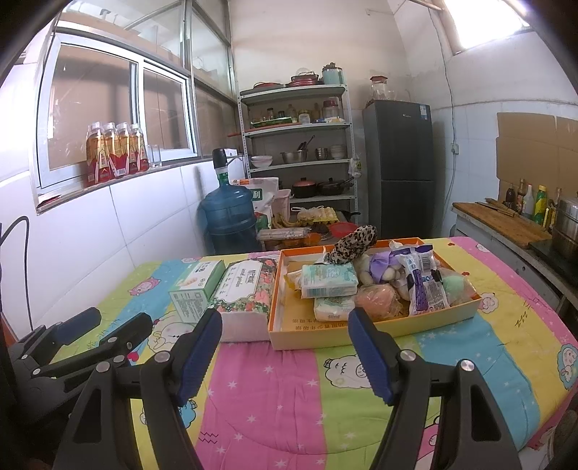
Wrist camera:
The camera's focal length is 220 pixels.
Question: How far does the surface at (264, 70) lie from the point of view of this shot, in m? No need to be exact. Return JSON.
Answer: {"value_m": 1.8}

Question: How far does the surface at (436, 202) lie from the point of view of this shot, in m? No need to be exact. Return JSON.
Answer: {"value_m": 1.9}

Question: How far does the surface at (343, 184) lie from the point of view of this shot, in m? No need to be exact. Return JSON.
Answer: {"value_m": 2.0}

